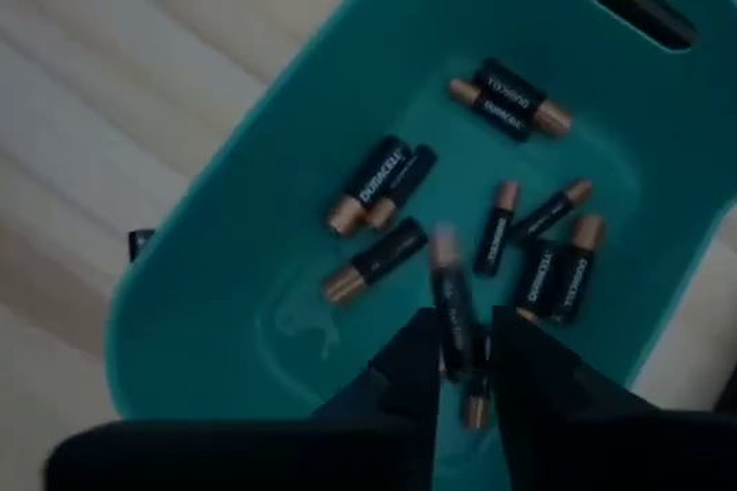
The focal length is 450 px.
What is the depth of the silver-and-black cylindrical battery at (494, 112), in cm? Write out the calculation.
Real size ~ 4.3 cm
Edge pixels: (450, 83), (528, 135)
Size in pixels = sqrt((528 - 450)**2 + (135 - 83)**2) = 94 px
Distance from the camera = focal length * real size / size in pixels = 450 * 4.3 / 94 = 20.6 cm
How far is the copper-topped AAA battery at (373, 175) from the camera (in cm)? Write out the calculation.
Real size ~ 4.8 cm
Edge pixels: (333, 231), (399, 141)
Size in pixels = sqrt((399 - 333)**2 + (231 - 141)**2) = 112 px
Distance from the camera = focal length * real size / size in pixels = 450 * 4.8 / 112 = 19.3 cm
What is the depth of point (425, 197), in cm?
20.1
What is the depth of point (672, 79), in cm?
17.0
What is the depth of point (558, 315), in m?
0.187
